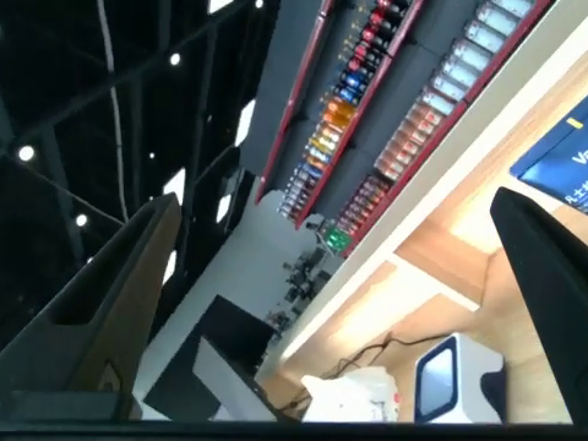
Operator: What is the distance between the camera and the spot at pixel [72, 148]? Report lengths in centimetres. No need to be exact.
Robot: 361 cm
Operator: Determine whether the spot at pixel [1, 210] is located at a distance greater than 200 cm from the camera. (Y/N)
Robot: Y
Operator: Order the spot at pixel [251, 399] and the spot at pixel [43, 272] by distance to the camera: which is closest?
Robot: the spot at pixel [251, 399]
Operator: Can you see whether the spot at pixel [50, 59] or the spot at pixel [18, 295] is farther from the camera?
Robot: the spot at pixel [18, 295]
